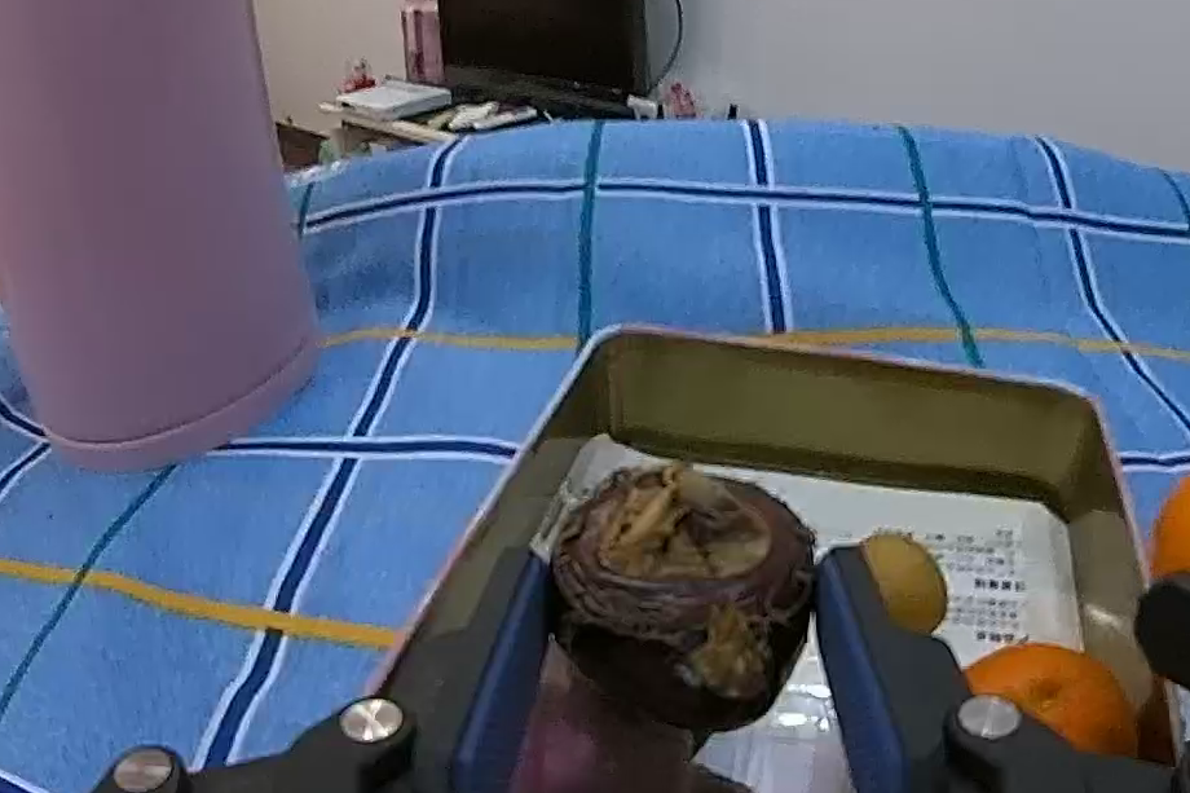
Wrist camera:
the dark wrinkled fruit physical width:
0.039m.
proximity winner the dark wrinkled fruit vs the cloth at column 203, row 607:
The dark wrinkled fruit.
